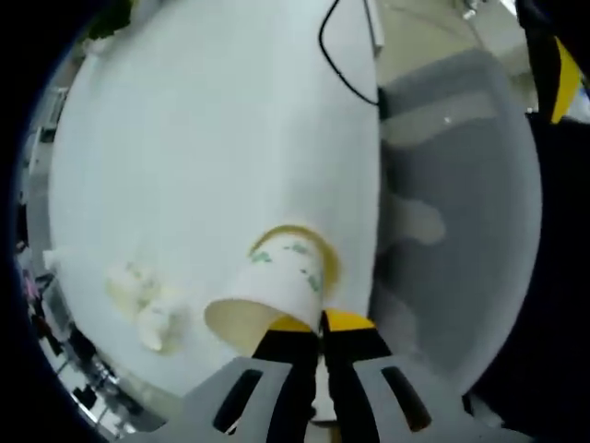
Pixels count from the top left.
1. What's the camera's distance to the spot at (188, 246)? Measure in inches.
about 8.5 in
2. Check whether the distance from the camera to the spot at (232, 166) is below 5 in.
no
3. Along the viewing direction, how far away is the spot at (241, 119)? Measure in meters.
about 0.198 m
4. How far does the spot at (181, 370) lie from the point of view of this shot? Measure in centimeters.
about 25.9 cm
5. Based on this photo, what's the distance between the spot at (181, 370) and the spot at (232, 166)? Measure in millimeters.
about 421 mm
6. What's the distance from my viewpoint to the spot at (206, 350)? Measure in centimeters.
about 25.3 cm
